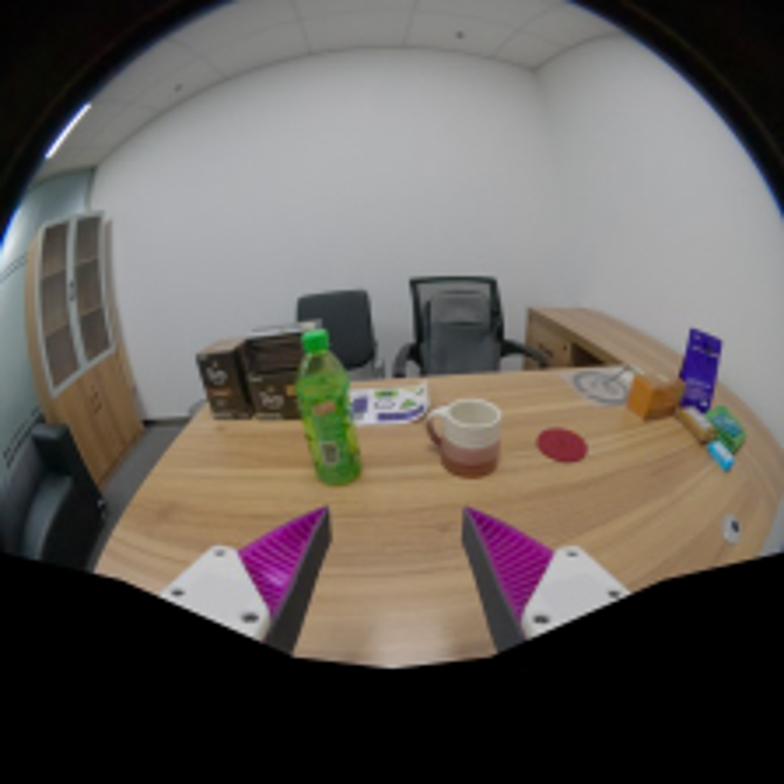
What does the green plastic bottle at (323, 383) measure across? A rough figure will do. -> about 5 cm
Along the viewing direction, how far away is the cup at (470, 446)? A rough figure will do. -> about 37 cm
